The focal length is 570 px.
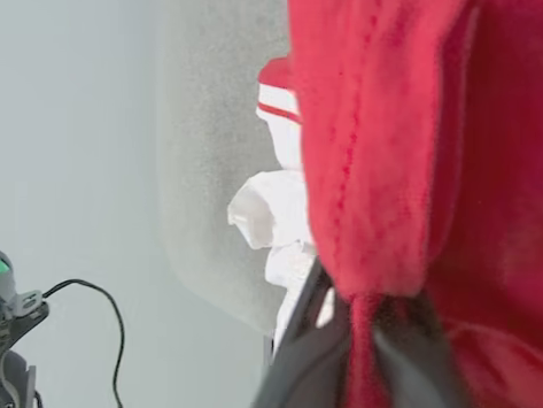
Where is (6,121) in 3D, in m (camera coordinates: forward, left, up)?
(0.873, 0.378, 0.119)

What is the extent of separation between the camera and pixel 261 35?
375 mm

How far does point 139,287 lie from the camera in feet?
3.069

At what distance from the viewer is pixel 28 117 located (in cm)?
87.8

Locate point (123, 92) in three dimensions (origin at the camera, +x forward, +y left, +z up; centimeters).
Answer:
(90.0, 22.1, 16.9)

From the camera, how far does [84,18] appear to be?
911 millimetres

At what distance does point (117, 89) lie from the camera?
90.4 centimetres

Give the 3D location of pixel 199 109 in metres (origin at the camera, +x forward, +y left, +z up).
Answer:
(0.504, 0.061, 0.081)

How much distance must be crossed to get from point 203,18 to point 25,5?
1.693 ft

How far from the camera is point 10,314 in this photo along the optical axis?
1.170 feet

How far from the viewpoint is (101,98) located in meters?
0.906

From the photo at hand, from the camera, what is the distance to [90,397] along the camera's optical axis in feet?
3.004

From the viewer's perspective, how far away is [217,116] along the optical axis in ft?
1.506
